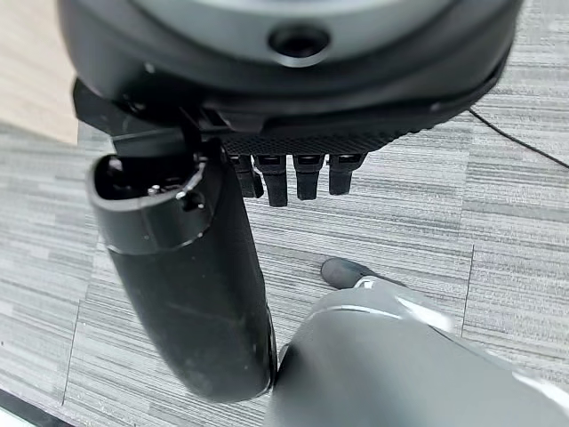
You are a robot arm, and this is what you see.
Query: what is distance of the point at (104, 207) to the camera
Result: Roughly 64 millimetres
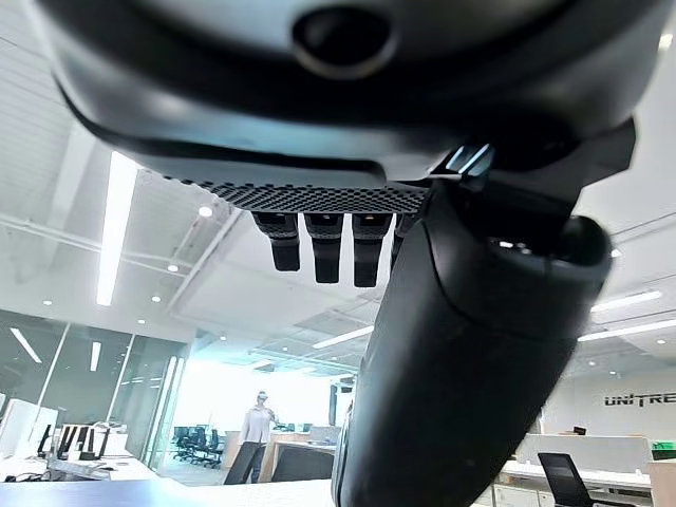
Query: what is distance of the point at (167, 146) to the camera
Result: Roughly 60 millimetres
